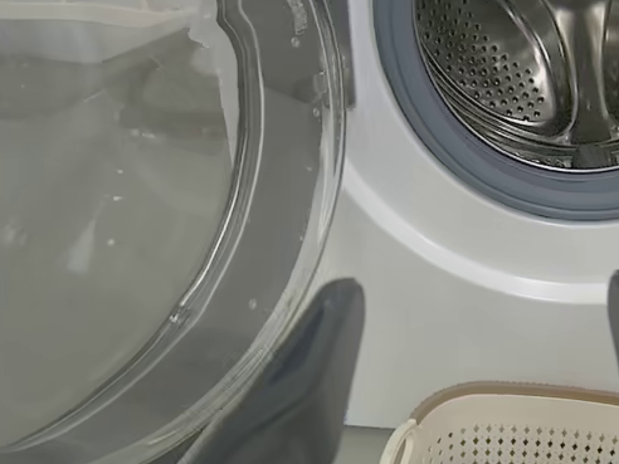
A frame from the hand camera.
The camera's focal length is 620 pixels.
### What's the distance from my viewpoint to the cream basket seen at (506, 430), in centimetres? Number only.
56.6

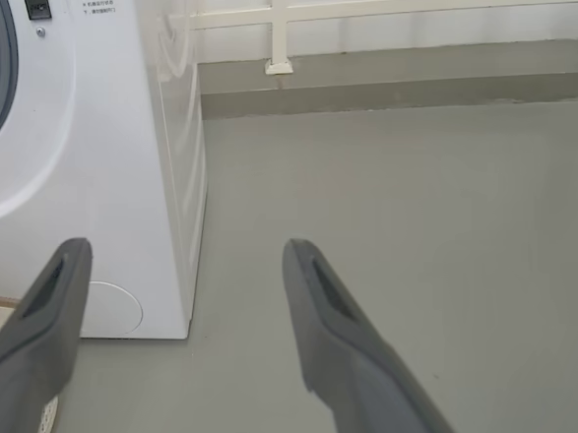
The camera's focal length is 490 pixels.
### What's the distance from my viewpoint to the point at (442, 58), in centimetres? Number only.
131.7

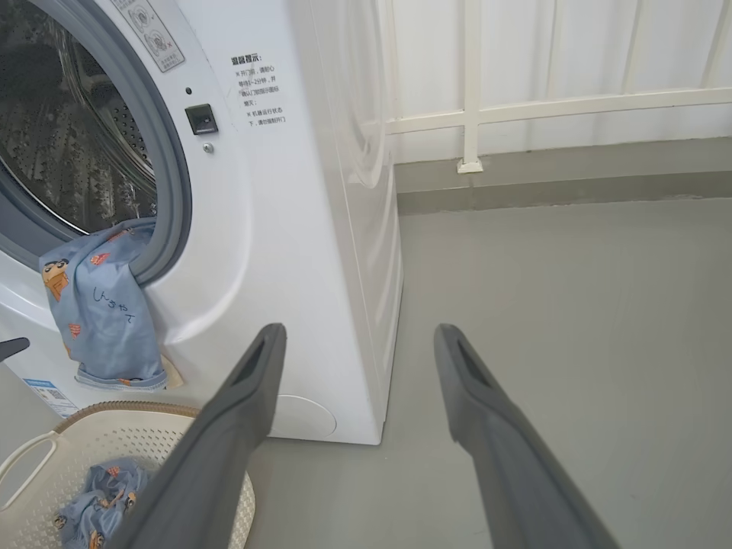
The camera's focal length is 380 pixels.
### What's the distance from my viewpoint to the white railing seen at (585, 100), in centimetres? Number only.
93.2

